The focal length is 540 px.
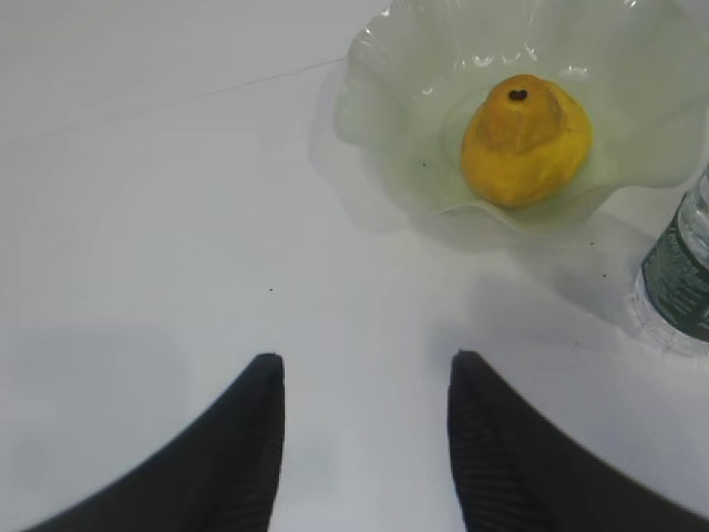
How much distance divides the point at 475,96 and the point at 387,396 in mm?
222

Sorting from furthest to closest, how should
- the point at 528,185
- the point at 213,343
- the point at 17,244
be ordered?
the point at 17,244
the point at 213,343
the point at 528,185

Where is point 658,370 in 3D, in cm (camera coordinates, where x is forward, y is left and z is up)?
(28.1, -15.5, -6.3)

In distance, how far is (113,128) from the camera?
0.45 m

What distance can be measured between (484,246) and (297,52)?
0.783 ft

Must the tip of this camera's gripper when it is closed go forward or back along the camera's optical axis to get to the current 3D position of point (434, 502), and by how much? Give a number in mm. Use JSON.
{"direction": "forward", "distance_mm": 147}

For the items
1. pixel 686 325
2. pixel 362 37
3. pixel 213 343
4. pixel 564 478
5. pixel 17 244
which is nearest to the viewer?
pixel 564 478

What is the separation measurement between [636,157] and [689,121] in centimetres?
3.4

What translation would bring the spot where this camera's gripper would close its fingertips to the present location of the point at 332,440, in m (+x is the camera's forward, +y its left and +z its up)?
(0.170, 0.014, -0.071)

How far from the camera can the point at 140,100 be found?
45.9cm

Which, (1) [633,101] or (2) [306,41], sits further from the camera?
(2) [306,41]

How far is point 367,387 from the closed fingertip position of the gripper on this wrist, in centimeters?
18.7

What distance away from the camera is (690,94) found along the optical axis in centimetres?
31.2

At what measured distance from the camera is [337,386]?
305mm

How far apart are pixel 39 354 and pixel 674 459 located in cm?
36.5

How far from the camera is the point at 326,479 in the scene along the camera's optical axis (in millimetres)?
282

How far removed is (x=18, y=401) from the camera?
1.102 ft

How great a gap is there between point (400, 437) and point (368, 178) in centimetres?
17.3

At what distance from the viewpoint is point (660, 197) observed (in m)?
0.33

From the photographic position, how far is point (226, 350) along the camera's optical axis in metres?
0.33

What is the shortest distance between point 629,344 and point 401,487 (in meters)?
0.14

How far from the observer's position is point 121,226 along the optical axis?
39.3 centimetres

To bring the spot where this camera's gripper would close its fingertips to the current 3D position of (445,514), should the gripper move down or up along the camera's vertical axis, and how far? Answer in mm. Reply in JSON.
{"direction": "down", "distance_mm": 97}

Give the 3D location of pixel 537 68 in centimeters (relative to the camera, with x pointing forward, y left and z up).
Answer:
(39.0, -13.0, 12.8)

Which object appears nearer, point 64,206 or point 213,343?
point 213,343

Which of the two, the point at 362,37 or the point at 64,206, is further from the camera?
the point at 64,206

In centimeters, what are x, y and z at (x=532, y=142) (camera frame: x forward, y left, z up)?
(29.0, -9.4, 5.6)
